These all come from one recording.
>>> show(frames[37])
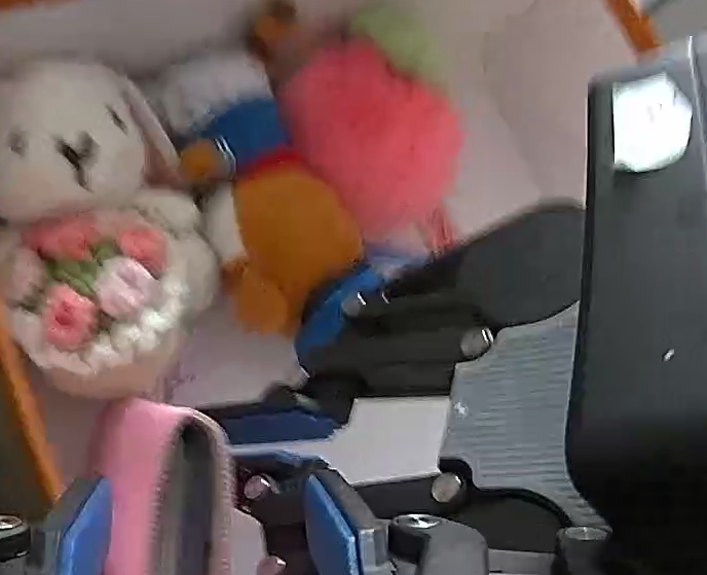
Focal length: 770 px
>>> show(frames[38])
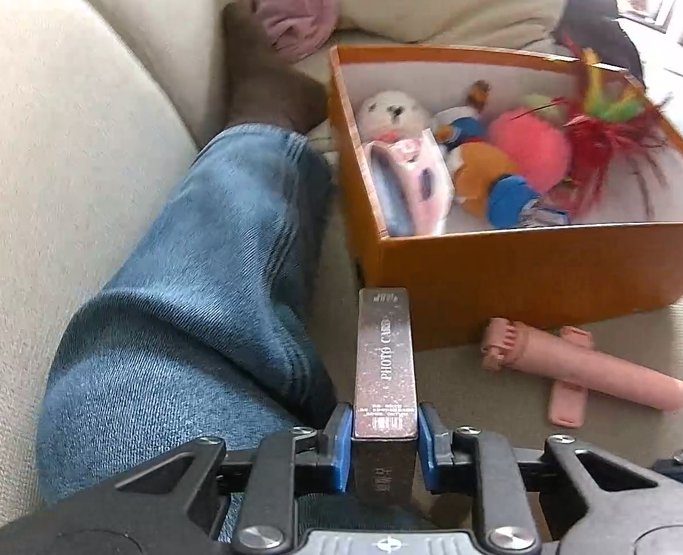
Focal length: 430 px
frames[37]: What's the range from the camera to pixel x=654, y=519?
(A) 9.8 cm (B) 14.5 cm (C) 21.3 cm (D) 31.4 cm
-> (A)
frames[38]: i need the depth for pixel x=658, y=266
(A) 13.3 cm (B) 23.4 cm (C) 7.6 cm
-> (B)
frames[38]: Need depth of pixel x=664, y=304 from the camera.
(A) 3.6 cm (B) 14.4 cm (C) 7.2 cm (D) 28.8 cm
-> (D)
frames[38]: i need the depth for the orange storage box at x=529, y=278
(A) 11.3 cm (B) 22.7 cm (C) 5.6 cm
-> (B)
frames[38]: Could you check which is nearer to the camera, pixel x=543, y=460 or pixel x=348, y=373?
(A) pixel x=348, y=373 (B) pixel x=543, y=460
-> (B)
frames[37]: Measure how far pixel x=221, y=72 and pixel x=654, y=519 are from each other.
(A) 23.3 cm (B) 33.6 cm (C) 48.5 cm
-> (A)
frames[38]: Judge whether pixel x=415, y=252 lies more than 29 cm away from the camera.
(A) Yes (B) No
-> (B)
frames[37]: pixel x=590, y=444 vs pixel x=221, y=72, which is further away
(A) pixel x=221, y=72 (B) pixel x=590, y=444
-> (A)
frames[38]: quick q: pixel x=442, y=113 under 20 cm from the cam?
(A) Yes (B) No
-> (B)
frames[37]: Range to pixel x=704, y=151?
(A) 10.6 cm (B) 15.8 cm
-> (A)
